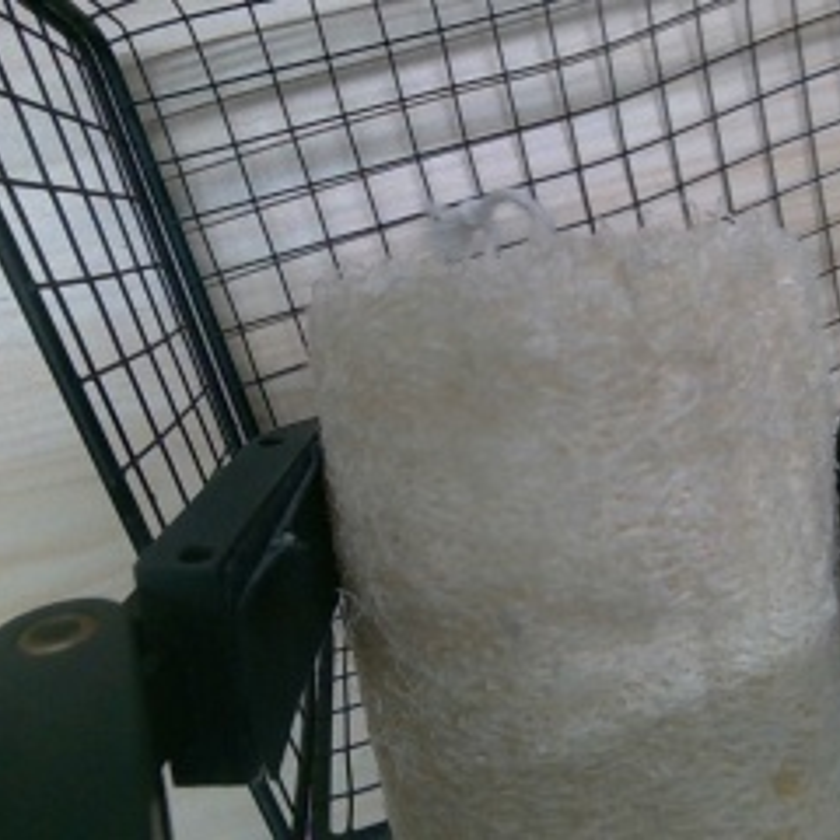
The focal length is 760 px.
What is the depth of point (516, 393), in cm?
7.3
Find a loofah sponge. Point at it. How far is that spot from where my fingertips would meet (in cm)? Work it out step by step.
Where the fingertips would meet: at (579, 470), depth ≈ 11.4 cm
Loofah sponge: at (579, 407), depth ≈ 7.2 cm
Ahead = object depth - fingertip depth = 7.2 - 11.4 = -4.2 cm
Right of the fingertips ≈ -0.3 cm
Down from the fingertips ≈ -0.9 cm
Straight-line distance = sqrt(ahead^2 + right^2 + down^2) = sqrt((-4.2)^2 + (-0.3)^2 + (-0.9)^2) = 4.3 cm
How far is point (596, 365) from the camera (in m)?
0.072
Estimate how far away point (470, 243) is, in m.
0.188
